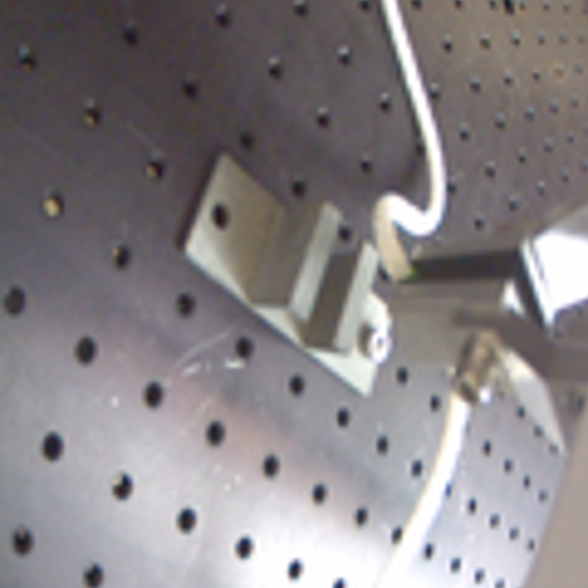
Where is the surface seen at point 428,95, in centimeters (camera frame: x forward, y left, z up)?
(23.0, -6.3, 7.0)

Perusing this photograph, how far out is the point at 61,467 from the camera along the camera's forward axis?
0.14 metres

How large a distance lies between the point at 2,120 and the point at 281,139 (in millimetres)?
97

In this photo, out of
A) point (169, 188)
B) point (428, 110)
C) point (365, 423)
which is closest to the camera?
point (169, 188)

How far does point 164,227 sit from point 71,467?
0.210 feet

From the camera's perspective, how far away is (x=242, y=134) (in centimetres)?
19.0

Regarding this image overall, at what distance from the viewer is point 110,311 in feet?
0.50

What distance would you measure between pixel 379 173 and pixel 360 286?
2.27 inches

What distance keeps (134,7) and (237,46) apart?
39mm

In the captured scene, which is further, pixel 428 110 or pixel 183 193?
pixel 428 110

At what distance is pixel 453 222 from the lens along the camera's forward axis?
23.7 cm

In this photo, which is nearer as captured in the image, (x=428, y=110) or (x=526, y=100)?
(x=428, y=110)

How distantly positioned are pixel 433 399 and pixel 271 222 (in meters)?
0.11

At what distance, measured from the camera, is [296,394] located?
0.19 metres

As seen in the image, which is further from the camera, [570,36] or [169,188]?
[570,36]

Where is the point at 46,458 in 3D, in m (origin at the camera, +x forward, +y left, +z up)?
(0.143, 0.076, -0.038)

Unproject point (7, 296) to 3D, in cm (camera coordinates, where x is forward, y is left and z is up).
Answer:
(14.9, 9.3, 0.0)

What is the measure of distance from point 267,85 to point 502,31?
16.4 cm

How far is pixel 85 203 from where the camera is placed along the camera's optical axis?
14.8 cm

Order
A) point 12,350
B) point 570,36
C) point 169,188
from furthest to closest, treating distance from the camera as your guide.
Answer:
point 570,36 → point 169,188 → point 12,350

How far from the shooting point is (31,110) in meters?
0.14

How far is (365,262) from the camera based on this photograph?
17.0cm

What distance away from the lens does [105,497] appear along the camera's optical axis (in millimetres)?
149
